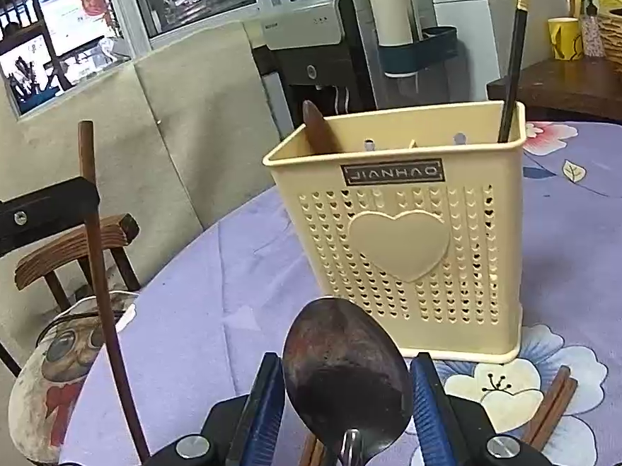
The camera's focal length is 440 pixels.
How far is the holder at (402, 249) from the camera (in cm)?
25.3
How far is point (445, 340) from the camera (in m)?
0.282
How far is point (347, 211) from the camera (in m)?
0.239
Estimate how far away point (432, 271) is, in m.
0.248
